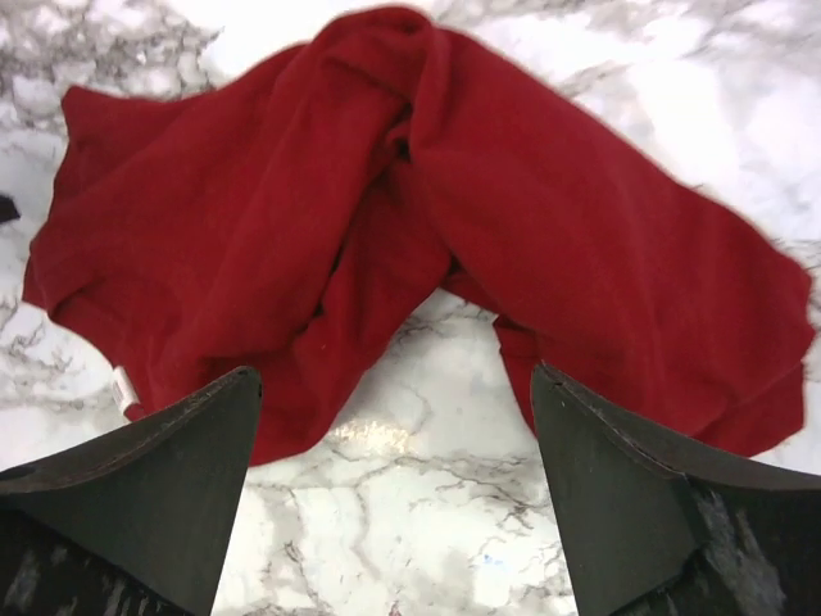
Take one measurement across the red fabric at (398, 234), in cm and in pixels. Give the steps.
Real span ≈ 39.2 cm
Opposite edges: (34, 242), (752, 227)
Span in pixels = √((752 − 34)² + (242 − 227)²) = 718 px
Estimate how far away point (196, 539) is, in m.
0.106
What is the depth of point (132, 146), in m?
0.294
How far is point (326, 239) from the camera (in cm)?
22.8
